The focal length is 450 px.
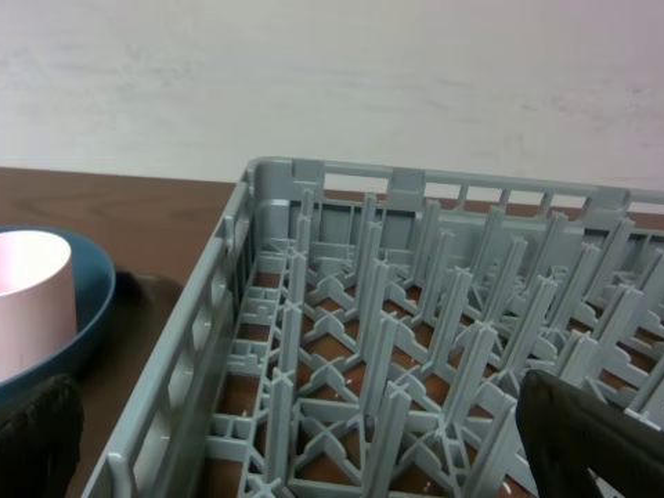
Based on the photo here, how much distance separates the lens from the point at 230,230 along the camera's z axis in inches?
11.81

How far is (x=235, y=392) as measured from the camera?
295 mm

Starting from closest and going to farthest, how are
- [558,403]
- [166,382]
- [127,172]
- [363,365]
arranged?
[558,403]
[166,382]
[363,365]
[127,172]

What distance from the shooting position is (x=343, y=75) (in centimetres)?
53.8

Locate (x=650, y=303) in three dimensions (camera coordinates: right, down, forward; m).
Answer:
(0.238, 0.041, 0.359)

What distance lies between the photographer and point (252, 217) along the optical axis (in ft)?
1.252

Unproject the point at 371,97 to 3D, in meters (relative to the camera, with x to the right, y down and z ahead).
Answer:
(0.046, -0.184, 0.552)

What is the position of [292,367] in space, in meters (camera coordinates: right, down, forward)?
(-0.023, 0.068, 0.258)

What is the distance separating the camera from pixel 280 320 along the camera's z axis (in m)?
0.342

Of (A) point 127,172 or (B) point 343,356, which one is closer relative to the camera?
(B) point 343,356

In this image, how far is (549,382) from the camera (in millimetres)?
89

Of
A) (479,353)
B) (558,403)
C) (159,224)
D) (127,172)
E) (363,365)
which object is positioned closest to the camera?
(558,403)

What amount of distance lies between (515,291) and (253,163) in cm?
25.2

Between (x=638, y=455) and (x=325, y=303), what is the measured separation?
329 millimetres

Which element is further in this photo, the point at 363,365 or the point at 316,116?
the point at 316,116

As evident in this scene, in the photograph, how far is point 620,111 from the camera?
570mm

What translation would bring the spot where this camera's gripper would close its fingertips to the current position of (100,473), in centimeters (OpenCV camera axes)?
(-6.8, 4.0, 4.7)

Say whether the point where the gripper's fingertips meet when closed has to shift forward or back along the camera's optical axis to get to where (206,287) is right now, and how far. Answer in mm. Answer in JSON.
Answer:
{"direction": "forward", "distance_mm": 150}

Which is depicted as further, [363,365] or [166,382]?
[363,365]

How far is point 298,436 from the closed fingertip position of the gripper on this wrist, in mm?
188

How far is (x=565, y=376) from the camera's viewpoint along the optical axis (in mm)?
264

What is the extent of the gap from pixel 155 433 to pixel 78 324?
16.4 centimetres

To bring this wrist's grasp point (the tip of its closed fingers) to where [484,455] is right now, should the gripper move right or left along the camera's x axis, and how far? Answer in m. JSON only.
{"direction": "right", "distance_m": 0.087}

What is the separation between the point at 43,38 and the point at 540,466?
2.088 feet

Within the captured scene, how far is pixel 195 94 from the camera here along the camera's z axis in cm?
54.3

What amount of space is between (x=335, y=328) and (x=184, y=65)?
0.378 metres

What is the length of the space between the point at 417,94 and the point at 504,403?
382mm
